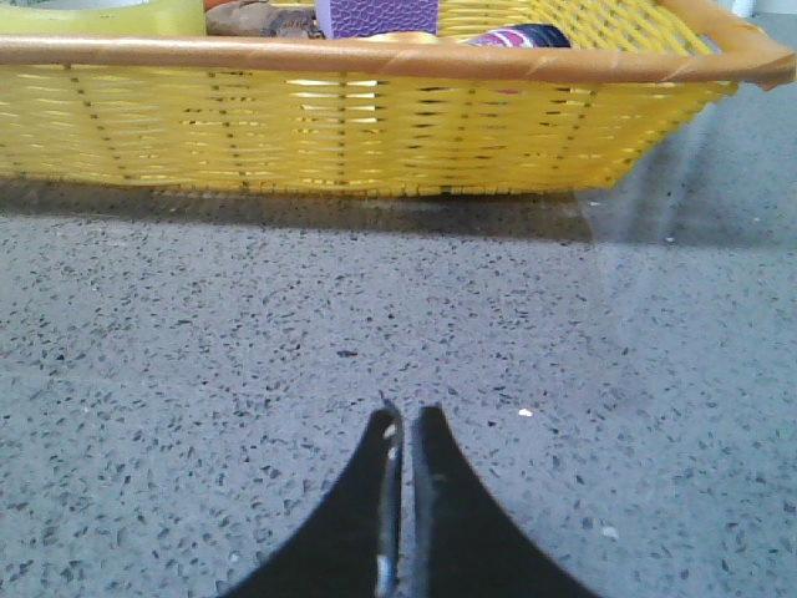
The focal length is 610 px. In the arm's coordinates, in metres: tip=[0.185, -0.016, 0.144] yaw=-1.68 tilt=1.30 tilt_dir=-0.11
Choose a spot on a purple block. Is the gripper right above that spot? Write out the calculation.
Purple block: at (341, 18)
Going straight down, the gripper lands at: (405, 561)
Gap right in the image ≈ -0.029 m
Gap up in the image ≈ 0.269 m
Image right, in the arm's axes = (cos(yaw), sin(yaw)) = (cos(-1.68), sin(-1.68)) = (-0.109, -0.994)
Image up, in the arm's axes = (-sin(yaw), cos(yaw)) = (0.994, -0.109)
Move = gap right × image right + gap up × image up = -0.029 × (-0.109, -0.994) + 0.269 × (0.994, -0.109) = (0.271, 0.000) m
Goal = tip + move = (0.185, -0.016) + (0.271, 0.000) = (0.456, -0.016) m
Distance to move = √(0.271² + 0.000²) = 0.271 m
Lined up (within 0.02 m)? 0.271 ≥ 0.02, so no
